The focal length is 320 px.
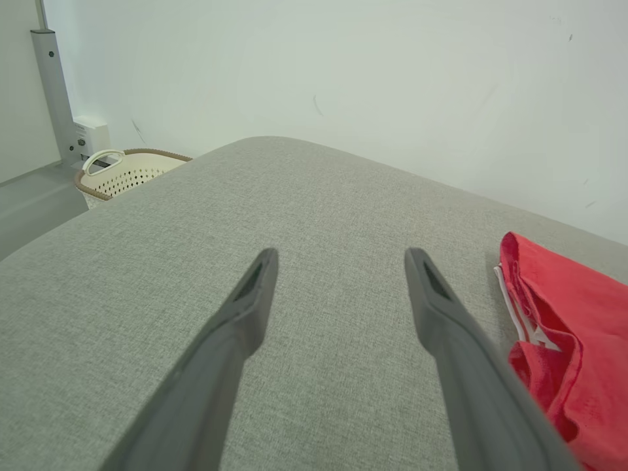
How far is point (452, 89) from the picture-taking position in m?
0.54

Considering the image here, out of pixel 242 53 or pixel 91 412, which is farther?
pixel 242 53

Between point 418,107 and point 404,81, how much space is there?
0.05m

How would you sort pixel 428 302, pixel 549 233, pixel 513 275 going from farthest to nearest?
1. pixel 549 233
2. pixel 513 275
3. pixel 428 302

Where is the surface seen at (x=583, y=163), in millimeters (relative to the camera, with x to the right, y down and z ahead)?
(480, -128, 525)

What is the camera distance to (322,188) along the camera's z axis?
35.5cm

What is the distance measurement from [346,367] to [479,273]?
151 millimetres

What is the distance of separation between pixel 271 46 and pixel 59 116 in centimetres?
47.2

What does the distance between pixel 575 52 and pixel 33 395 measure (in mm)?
735

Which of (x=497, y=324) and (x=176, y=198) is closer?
(x=497, y=324)

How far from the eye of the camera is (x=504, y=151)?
556 millimetres

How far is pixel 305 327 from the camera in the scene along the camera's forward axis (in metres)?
0.21

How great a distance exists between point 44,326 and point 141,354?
0.215ft

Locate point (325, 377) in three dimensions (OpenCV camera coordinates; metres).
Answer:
(0.007, 0.082, 0.188)

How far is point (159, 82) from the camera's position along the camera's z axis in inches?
27.68

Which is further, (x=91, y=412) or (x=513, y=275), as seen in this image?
(x=513, y=275)

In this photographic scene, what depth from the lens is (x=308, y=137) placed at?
66.0 centimetres

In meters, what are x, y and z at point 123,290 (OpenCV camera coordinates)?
(-0.128, 0.037, 0.221)

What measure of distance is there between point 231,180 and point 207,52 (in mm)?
440

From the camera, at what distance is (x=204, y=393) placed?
0.210 ft

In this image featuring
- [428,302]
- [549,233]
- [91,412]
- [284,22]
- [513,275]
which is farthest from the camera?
[284,22]

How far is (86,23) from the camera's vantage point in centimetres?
68.9

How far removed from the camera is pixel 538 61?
0.48 meters
